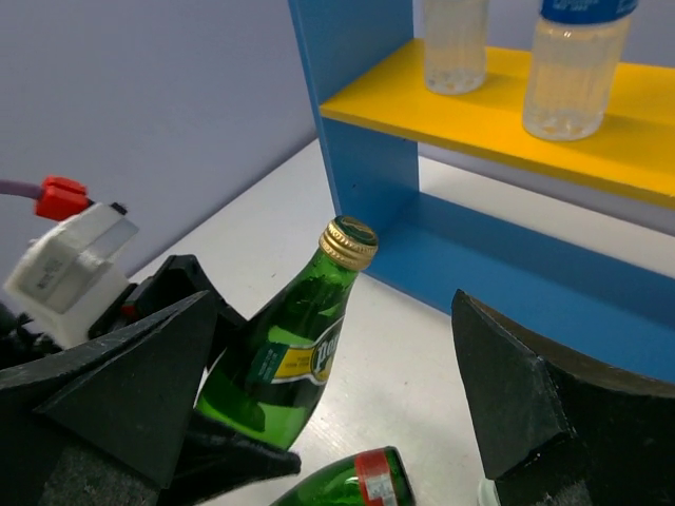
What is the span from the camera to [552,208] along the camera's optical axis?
0.672m

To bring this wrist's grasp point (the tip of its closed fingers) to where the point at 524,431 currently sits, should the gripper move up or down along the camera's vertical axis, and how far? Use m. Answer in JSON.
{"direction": "down", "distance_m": 0.019}

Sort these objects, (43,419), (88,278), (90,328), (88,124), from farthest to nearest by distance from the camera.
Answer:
1. (88,124)
2. (90,328)
3. (88,278)
4. (43,419)

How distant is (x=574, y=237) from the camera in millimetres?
621

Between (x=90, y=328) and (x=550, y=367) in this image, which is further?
(x=90, y=328)

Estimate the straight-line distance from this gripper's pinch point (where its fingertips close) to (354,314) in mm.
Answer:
452

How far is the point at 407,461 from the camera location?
0.451 m

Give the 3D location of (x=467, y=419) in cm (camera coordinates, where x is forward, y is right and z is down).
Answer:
(47.1, 13.9, 19.2)

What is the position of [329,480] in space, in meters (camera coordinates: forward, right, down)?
(0.389, -0.016, 0.217)

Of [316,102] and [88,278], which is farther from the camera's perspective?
[316,102]

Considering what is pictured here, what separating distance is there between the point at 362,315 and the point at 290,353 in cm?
37.6

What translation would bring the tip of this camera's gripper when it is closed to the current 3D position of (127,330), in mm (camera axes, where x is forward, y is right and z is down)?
(-45, -50, 2)

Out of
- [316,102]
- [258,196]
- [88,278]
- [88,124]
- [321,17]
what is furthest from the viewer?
[258,196]

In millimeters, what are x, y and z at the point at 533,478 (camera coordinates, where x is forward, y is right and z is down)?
(82, 37, 46)

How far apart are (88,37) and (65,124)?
0.394ft

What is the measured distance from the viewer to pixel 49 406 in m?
0.069

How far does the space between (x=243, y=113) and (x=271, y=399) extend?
0.672m

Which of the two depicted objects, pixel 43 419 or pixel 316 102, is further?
pixel 316 102

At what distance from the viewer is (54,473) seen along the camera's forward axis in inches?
2.83

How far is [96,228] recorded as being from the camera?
0.197m

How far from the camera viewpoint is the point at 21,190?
198 millimetres

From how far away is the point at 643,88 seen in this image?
1.254 ft

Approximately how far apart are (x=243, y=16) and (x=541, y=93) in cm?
56.6

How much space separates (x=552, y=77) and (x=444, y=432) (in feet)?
1.227

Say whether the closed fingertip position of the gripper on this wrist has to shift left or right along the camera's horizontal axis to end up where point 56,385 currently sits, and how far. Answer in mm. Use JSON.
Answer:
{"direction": "left", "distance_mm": 45}

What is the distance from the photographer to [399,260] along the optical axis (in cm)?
63.8

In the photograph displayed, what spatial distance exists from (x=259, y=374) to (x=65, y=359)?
146mm
